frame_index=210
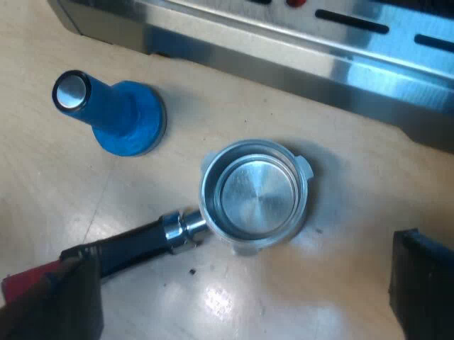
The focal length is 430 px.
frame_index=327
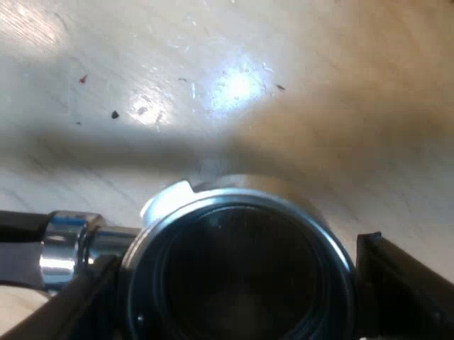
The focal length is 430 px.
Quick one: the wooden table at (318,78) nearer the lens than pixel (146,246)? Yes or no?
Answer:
no
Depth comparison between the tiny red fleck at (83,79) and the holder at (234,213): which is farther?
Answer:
the tiny red fleck
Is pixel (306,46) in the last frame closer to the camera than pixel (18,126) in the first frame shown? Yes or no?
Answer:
yes
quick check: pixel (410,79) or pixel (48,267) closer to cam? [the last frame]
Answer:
pixel (48,267)
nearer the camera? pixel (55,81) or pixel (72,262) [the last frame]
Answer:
pixel (72,262)
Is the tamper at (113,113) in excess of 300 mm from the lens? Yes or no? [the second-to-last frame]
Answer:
no
